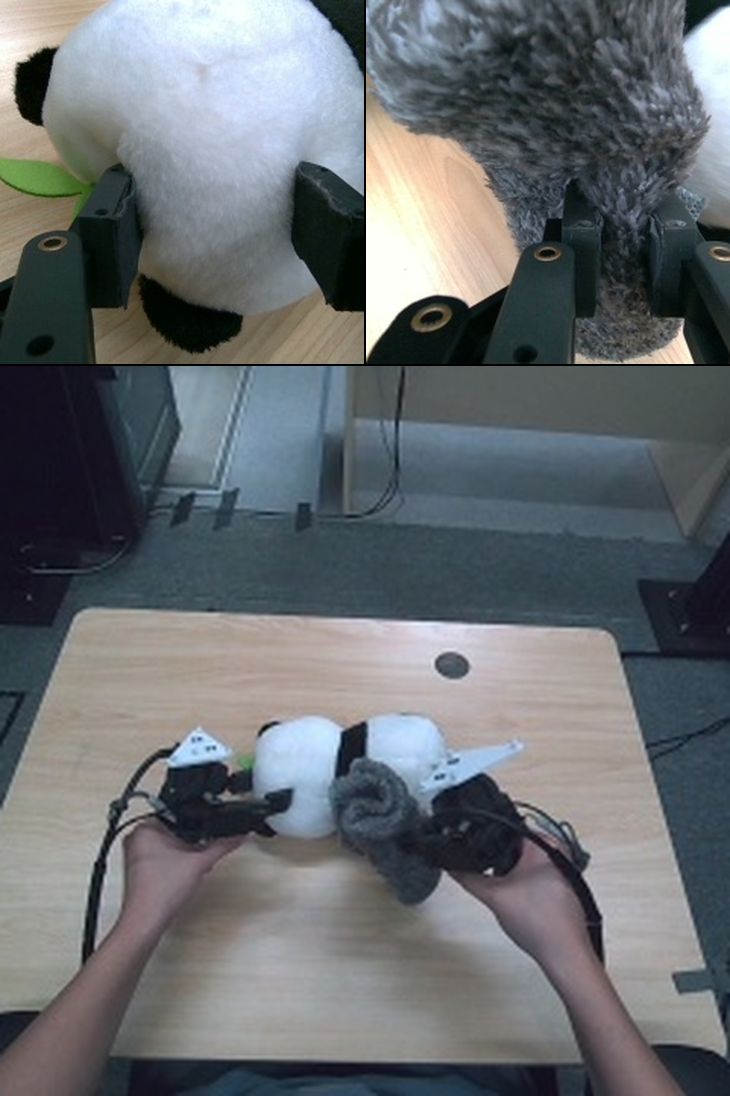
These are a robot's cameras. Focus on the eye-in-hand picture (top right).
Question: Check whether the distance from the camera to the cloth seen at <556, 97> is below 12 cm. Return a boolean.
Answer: true

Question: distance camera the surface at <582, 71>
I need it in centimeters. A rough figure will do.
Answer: 7

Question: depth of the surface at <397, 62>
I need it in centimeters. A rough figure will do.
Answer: 7

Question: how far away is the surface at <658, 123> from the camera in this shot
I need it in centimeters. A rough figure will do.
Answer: 7

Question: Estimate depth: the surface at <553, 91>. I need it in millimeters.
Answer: 69

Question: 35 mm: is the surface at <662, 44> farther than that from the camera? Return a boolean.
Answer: true

